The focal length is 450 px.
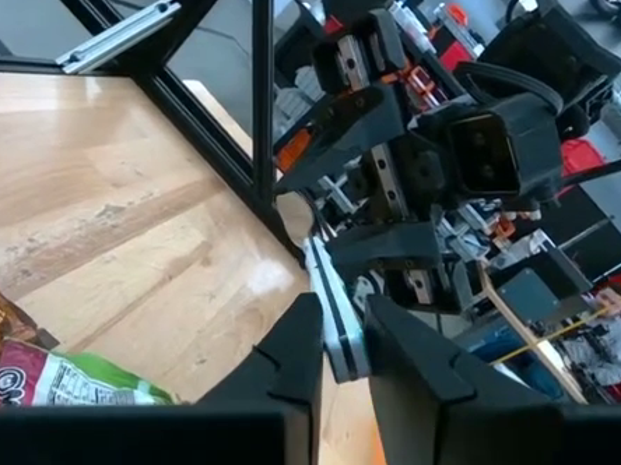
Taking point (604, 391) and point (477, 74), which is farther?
point (604, 391)

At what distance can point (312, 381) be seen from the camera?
0.065m

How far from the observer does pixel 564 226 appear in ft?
14.499

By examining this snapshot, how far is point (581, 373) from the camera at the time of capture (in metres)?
2.306

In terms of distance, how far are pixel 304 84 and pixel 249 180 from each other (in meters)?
2.178

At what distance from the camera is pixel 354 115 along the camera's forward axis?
242 millimetres

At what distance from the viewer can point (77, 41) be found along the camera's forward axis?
1.663ft

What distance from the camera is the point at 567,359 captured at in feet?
7.673

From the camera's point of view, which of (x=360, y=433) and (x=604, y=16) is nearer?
(x=604, y=16)

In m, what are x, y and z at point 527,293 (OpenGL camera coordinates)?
(0.985, -0.280, -2.069)

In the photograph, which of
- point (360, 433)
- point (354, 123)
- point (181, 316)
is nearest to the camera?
point (354, 123)

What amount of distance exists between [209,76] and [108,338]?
2.912 metres

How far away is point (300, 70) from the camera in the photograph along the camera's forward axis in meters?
2.618

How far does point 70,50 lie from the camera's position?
463mm

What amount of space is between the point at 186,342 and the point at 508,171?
251mm

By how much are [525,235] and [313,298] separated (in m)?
2.493

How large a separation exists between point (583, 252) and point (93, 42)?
16.020ft

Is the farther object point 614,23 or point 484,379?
point 614,23

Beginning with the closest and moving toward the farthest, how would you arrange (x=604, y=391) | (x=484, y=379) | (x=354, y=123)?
(x=484, y=379)
(x=354, y=123)
(x=604, y=391)

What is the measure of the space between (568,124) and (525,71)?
0.065 meters

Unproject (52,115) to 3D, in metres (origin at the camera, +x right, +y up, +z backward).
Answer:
(-0.230, 0.104, -0.393)

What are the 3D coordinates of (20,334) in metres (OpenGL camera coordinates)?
(-0.158, -0.055, -0.239)

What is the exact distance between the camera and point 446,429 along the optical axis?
60 mm
